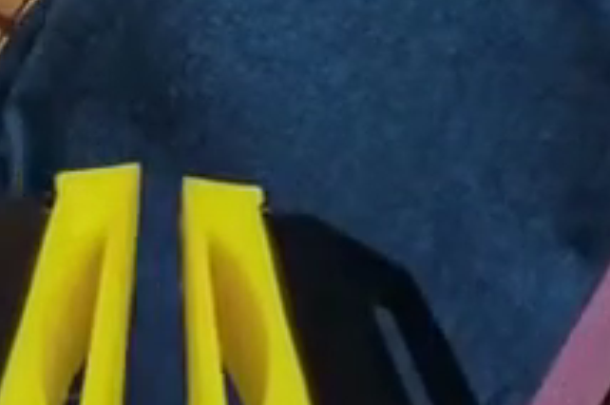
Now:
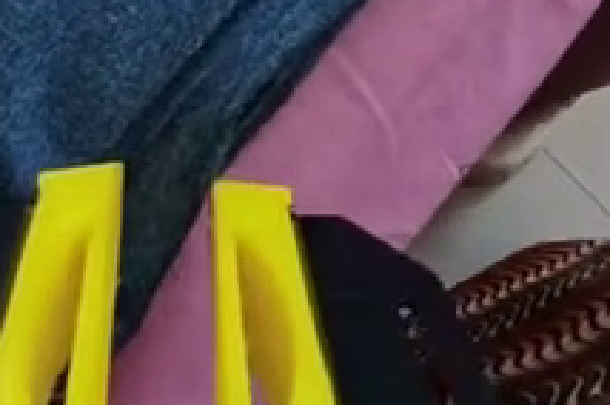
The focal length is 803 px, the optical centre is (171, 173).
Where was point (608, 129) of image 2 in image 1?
hidden
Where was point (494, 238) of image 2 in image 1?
hidden
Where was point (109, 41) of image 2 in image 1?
out of view
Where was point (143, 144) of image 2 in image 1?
out of view
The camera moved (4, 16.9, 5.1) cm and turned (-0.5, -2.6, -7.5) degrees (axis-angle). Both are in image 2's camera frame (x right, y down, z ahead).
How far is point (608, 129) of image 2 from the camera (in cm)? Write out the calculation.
Same point in image 1: hidden, so can't triangulate
Depth ≈ 78.7 cm
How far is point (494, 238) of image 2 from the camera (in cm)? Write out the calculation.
Same point in image 1: hidden, so can't triangulate
Depth ≈ 75.6 cm
